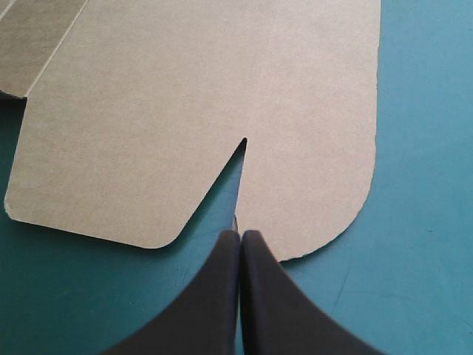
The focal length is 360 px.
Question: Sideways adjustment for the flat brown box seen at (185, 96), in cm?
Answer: Left 4.5 cm

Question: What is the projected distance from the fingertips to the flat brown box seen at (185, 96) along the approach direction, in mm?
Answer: 204 mm

